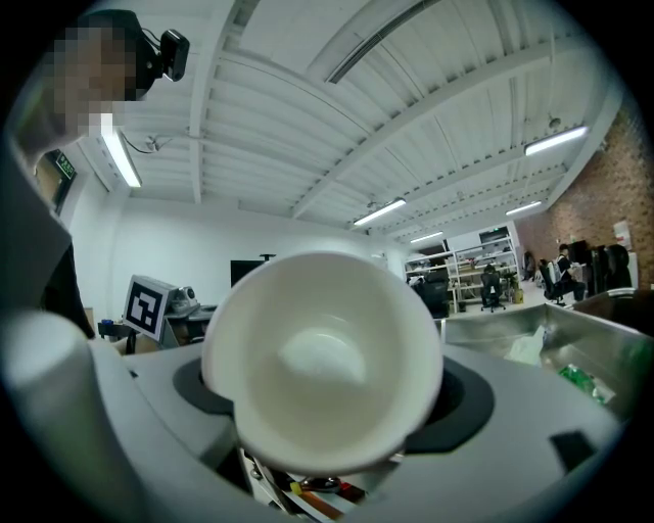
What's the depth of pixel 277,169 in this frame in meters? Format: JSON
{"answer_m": 2.09}
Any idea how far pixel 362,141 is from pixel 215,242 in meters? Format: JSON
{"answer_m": 2.91}
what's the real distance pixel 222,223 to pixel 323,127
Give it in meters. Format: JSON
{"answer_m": 2.40}
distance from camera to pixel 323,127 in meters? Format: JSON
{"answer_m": 1.47}
